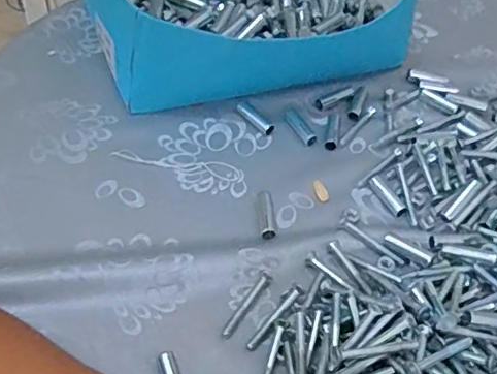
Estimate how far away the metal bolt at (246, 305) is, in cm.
40.7
